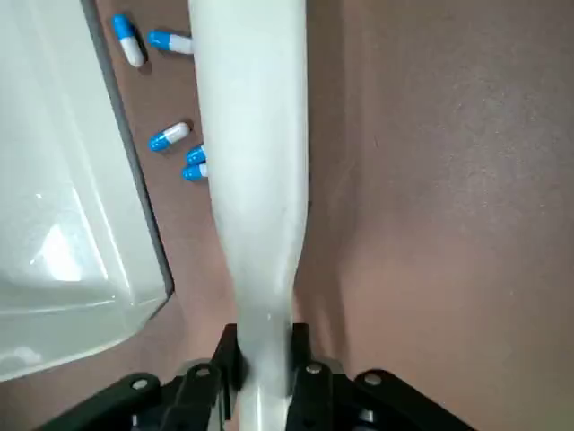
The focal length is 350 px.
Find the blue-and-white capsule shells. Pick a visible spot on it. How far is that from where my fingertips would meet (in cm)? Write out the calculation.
Where the fingertips would meet: at (269, 338), depth ≈ 15.6 cm
Blue-and-white capsule shells: at (169, 136), depth ≈ 16.5 cm
Ahead = object depth - fingertip depth = 16.5 - 15.6 = 0.9 cm
Right of the fingertips ≈ -4.8 cm
Down from the fingertips ≈ -9.3 cm
Distance = sqrt(ahead^2 + right^2 + down^2) = sqrt(0.9^2 + (-4.8)^2 + (-9.3)^2) = 10.5 cm
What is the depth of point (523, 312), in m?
0.222
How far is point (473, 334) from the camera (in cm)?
22.3
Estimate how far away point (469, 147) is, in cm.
18.7
